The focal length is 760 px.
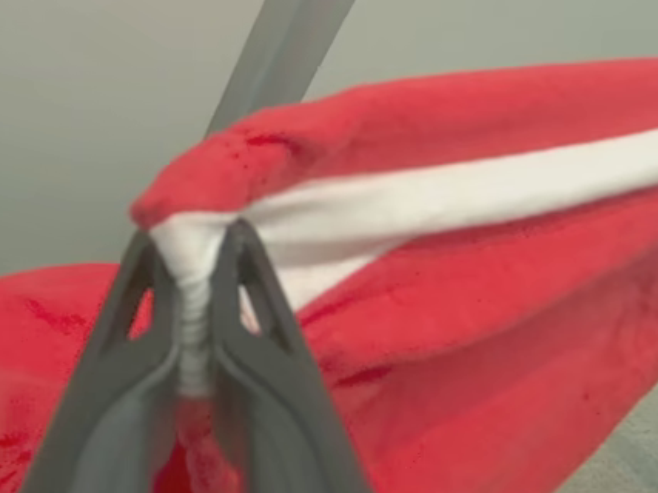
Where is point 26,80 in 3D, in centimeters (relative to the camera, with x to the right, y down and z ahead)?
(-21.6, -12.0, 51.0)

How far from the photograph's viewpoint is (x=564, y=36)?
2.398 feet

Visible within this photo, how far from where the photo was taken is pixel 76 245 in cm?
62.6

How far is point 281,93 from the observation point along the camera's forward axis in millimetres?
623

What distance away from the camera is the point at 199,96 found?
0.59 metres

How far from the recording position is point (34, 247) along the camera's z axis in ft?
1.99

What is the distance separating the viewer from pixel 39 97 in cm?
52.2

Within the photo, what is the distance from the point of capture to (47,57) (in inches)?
19.91

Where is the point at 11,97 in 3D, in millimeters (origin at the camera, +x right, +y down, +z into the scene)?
(-228, -108, 512)

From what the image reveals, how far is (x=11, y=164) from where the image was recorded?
54.7 cm

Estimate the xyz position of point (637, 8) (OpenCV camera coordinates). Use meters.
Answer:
(0.279, -0.221, 0.749)

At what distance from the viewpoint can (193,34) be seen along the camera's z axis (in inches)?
21.67
